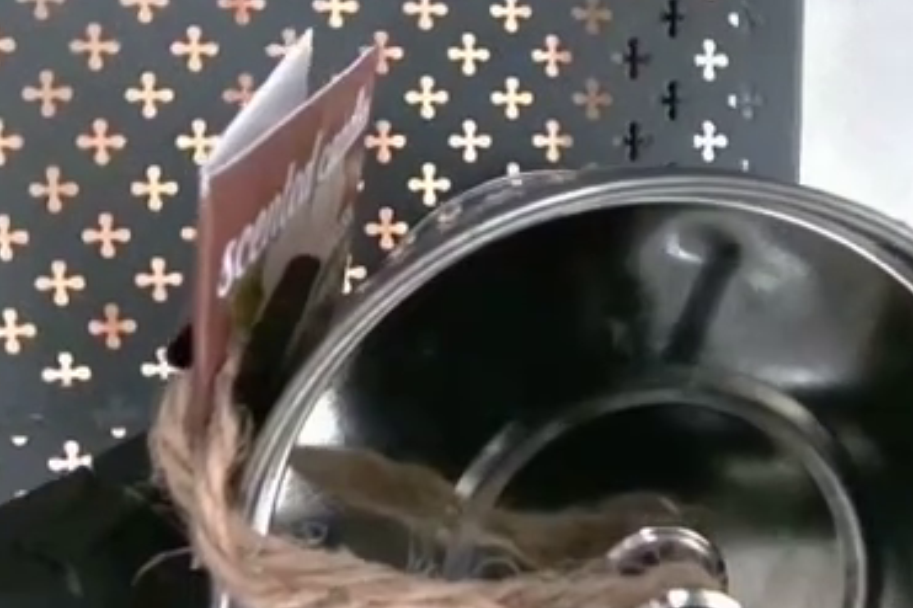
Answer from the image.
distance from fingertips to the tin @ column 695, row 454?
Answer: 0.020m.
